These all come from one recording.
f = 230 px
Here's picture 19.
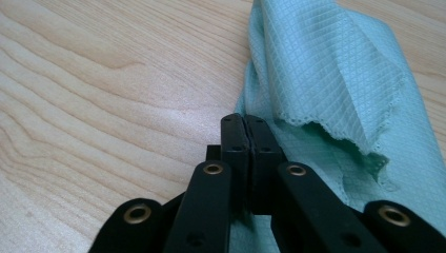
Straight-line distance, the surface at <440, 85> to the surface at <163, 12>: 183 mm.
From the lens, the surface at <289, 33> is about 93 mm away.
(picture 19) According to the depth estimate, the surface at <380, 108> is 89 mm from the camera.
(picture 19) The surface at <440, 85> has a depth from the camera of 140 mm.
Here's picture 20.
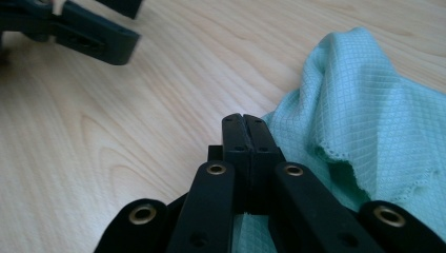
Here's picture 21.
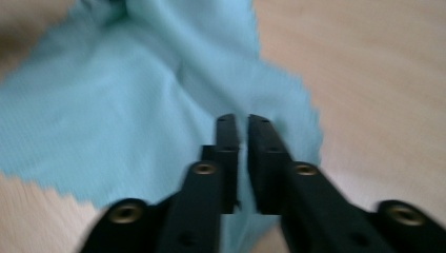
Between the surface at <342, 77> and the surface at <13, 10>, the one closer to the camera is the surface at <342, 77>.
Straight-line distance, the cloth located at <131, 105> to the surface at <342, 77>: 157 mm.
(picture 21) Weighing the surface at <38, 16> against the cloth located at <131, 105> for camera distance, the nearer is the cloth located at <131, 105>.
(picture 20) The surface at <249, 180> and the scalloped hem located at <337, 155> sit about 39 mm from each other.
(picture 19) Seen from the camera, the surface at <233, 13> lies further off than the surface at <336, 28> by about 64 mm.
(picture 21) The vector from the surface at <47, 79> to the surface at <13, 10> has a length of 106 mm.
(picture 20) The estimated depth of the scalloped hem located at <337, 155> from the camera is 90 mm.
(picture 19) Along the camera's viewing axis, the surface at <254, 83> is 117 mm out.
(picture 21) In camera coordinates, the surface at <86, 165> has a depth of 139 mm.
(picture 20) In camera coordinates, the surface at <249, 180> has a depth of 79 mm.
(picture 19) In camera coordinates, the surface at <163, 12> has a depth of 156 mm.
